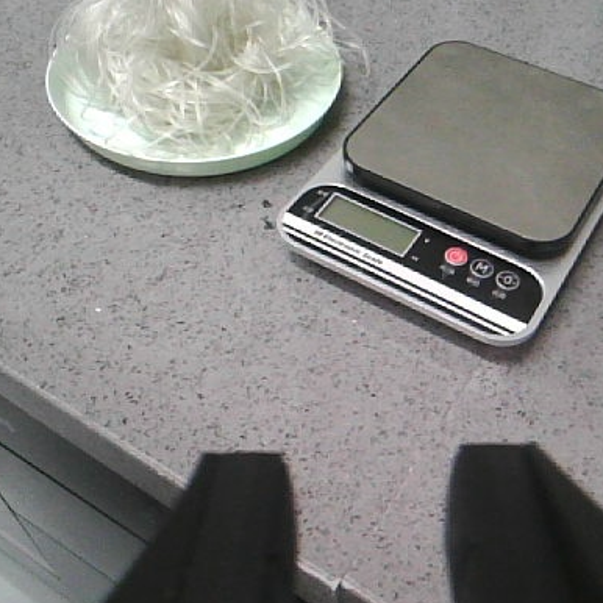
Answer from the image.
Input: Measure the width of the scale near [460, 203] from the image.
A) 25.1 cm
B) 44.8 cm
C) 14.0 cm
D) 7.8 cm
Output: C
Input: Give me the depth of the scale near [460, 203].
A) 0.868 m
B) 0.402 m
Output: B
